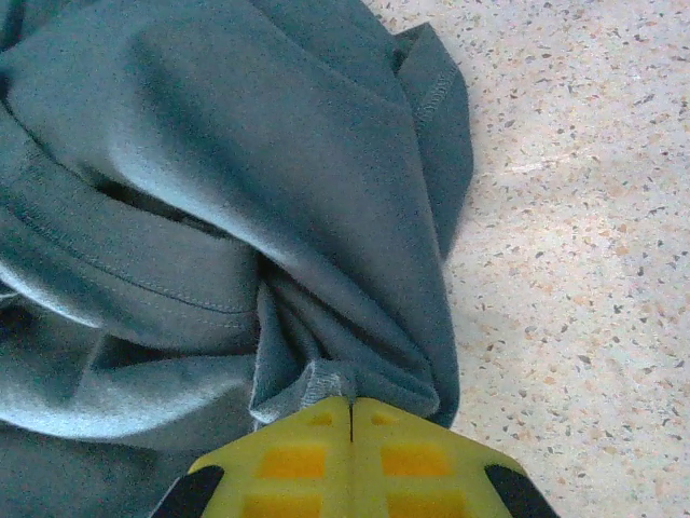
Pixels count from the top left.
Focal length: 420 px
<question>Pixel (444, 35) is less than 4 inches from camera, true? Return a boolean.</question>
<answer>false</answer>
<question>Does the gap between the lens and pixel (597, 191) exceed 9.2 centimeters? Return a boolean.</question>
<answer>true</answer>
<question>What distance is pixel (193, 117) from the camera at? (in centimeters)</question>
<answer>Depth: 13.0 centimeters.</answer>
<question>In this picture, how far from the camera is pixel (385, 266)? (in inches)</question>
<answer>It's 5.3 inches away.</answer>
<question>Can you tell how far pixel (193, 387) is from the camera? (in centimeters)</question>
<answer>Somewhere near 12.2 centimeters.</answer>
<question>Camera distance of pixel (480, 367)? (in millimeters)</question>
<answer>Approximately 171 millimeters.</answer>
